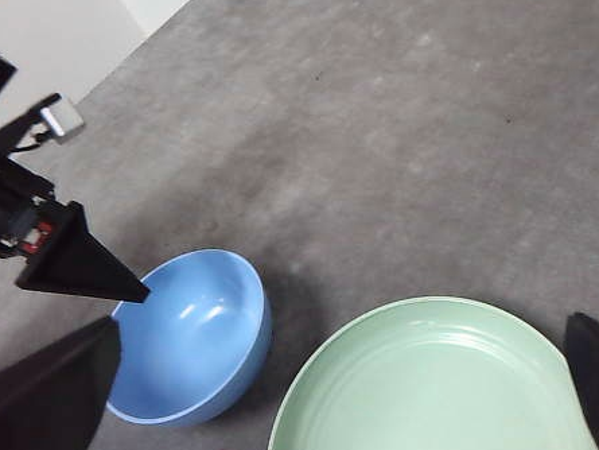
Suppose the green plate at (436, 406) gets bumped leftward in the photo. Does that move it toward the centre?
A) no B) yes
B
If you counted objects on each side of the photo's vertical midline, which side's count, left or right, would leave out the blue bowl at (194, 341)?
A) right B) left
A
Pushing the blue bowl at (194, 341) rightward: does that bring it nearer the image centre?
A) no B) yes
B
Would the green plate at (436, 406) be cut away before the middle if you cropped the photo bit by bit from its right side?
A) no B) yes
B
